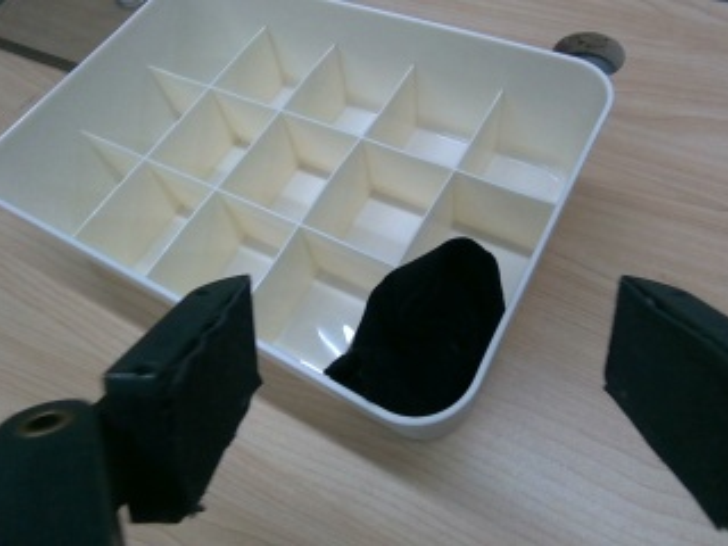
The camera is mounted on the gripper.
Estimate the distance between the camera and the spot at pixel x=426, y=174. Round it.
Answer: 27 cm.
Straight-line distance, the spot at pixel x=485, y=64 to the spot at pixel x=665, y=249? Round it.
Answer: 14 cm.
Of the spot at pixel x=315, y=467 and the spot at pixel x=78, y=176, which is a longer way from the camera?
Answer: The spot at pixel x=78, y=176.
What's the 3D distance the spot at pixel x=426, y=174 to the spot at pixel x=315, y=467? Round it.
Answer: 16 cm.
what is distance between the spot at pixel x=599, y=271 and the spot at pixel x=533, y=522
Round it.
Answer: 13 cm.
